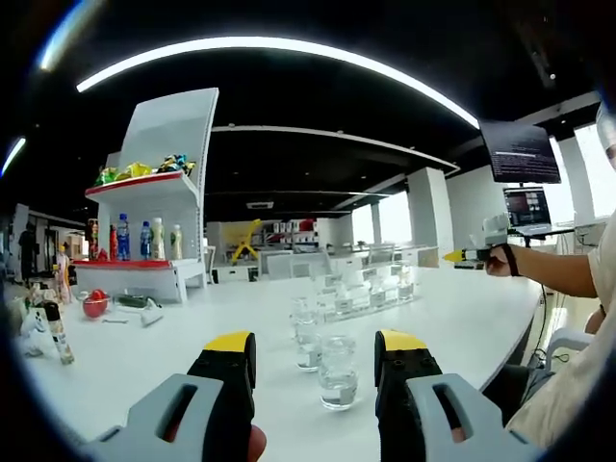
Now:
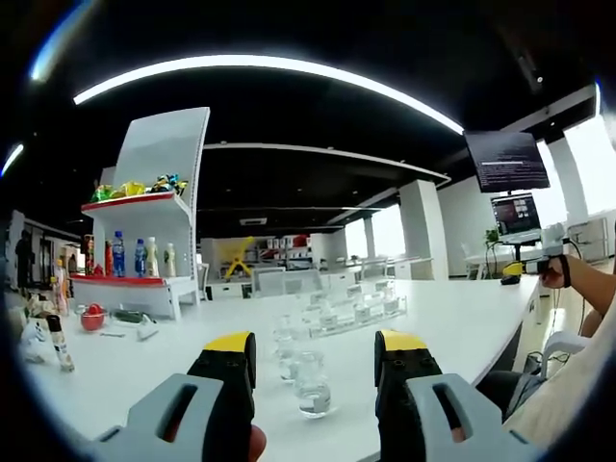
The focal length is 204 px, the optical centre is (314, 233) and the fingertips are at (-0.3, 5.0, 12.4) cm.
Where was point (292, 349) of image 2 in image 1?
[312, 334]
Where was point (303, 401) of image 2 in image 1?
[329, 392]
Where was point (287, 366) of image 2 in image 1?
[307, 352]
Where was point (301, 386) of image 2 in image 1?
[328, 375]
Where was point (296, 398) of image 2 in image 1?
[320, 388]
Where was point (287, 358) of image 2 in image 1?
[306, 344]
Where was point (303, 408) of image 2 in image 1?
[327, 399]
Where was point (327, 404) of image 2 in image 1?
[353, 395]
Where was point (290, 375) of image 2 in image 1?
[309, 363]
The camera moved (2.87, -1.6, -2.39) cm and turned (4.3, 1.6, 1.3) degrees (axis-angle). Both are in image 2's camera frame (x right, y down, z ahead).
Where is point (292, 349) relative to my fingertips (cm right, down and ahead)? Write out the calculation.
Match in image 1: (312, 334)
Lens distortion: too large to triangulate
Depth by eye ≈ 29.2 cm
Right of the camera ≈ -3.6 cm
Down from the camera ≈ 18.8 cm
From the fingertips = (right, down, depth) - fingertips = (-3.6, 18.8, 29.2) - (-0.3, 5.0, 12.4) = (-3.3, 13.8, 16.8) cm
Between the fingers? no
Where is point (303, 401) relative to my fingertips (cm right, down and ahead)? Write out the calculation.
Match in image 1: (329, 392)
Lens distortion: too large to triangulate
Depth by eye ≈ 18.7 cm
Right of the camera ≈ -1.3 cm
Down from the camera ≈ 20.6 cm
From the fingertips = (right, down, depth) - fingertips = (-1.3, 20.6, 18.7) - (-0.3, 5.0, 12.4) = (-1.0, 15.6, 6.3) cm
Between the fingers? no
